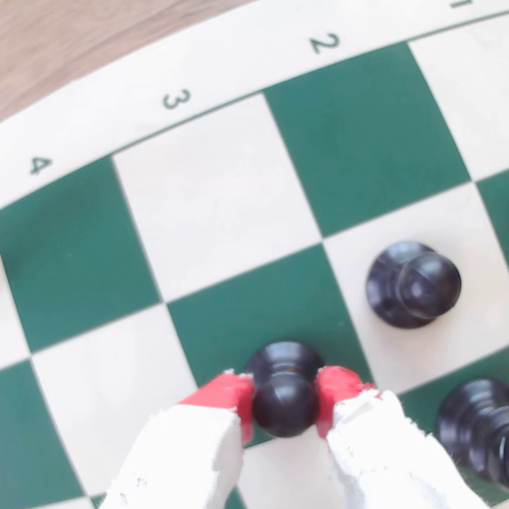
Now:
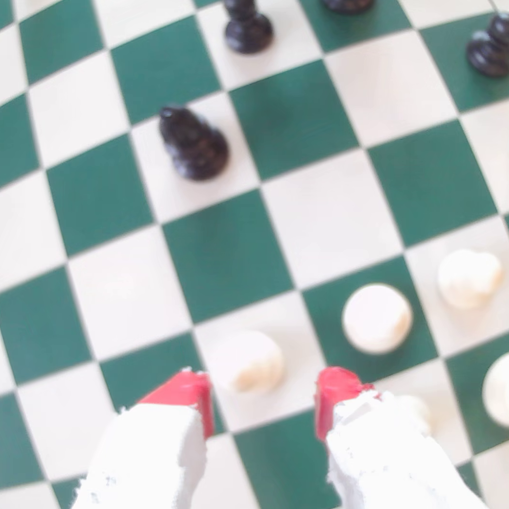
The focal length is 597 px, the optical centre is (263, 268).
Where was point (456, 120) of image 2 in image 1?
out of view
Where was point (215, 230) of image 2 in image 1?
out of view
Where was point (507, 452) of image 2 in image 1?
out of view
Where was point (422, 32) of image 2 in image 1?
out of view
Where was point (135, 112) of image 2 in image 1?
out of view
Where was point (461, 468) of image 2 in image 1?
out of view
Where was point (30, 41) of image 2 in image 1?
out of view
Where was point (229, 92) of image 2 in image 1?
out of view
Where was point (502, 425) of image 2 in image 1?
out of view
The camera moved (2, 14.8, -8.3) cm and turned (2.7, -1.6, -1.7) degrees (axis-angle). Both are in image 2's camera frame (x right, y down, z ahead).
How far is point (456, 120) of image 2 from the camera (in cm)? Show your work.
In image 1: out of view, so can't triangulate
Estimated depth: about 19.4 cm
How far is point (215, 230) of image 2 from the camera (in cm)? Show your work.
In image 1: out of view, so can't triangulate
Estimated depth: about 20.0 cm
